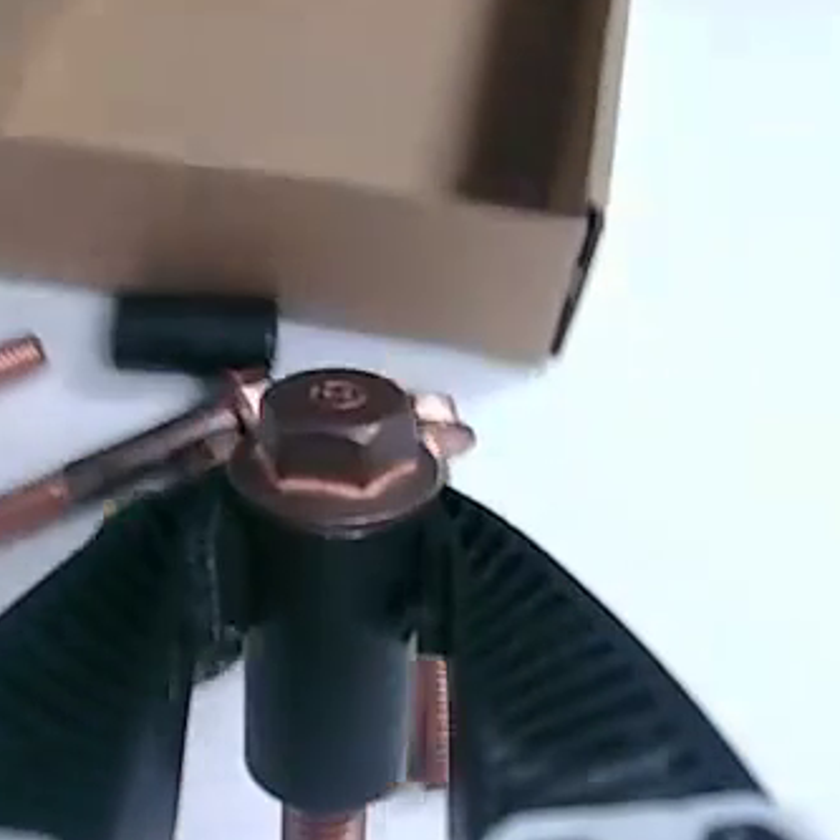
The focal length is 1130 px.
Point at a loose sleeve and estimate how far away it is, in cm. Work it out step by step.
Location: (198, 331)
Endpoints: (109, 335), (276, 335)
Span in pixels = 276 - 109 = 167 px
Physical span ≈ 3.5 cm
Depth = focal length * physical span / span in pixels = 1130 * 3.5 / 167 = 23.7 cm
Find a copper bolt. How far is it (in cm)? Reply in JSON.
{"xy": [339, 442], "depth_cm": 11.3}
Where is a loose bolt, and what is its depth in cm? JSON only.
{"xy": [71, 480], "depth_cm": 22.7}
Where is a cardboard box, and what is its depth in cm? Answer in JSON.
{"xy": [223, 225], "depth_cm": 23.4}
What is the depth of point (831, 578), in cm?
22.7
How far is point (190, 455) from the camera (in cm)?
23.3
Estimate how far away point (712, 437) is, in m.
0.245
